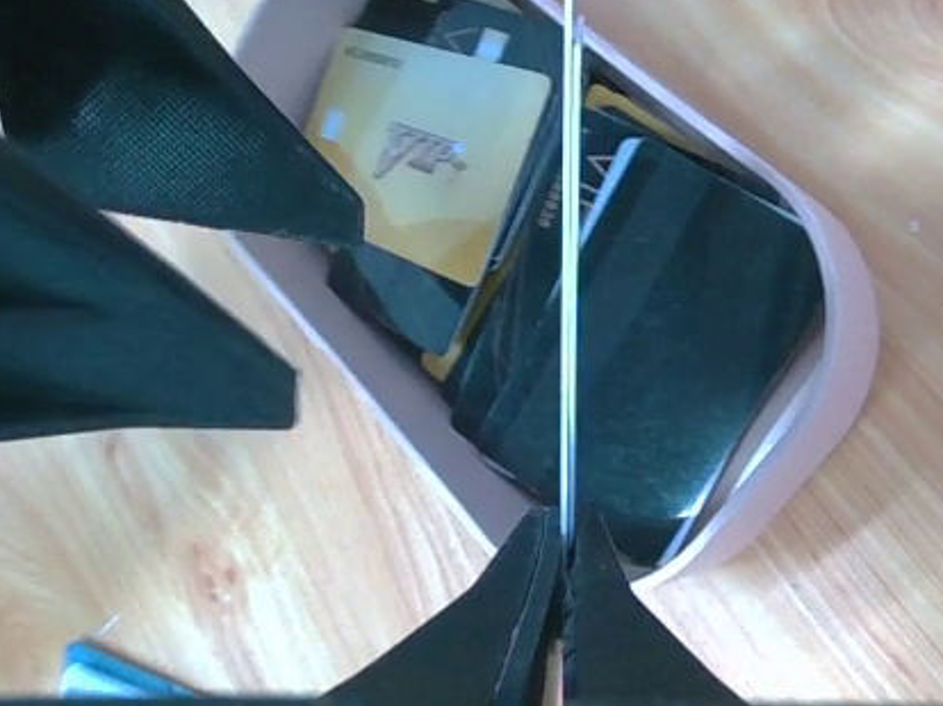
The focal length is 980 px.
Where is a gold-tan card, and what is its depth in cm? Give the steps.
Location: (422, 124)
Edge pixels: (379, 246), (448, 54)
Apparent span = √((448 − 379)² + (246 − 54)²) = 204 px
True span ≈ 5.3 cm
Distance = focal length × true span ÷ apparent span = 980 × 5.3 ÷ 204 = 25.5 cm
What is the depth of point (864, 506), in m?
0.219
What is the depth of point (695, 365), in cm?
22.1
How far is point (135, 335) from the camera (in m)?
0.163
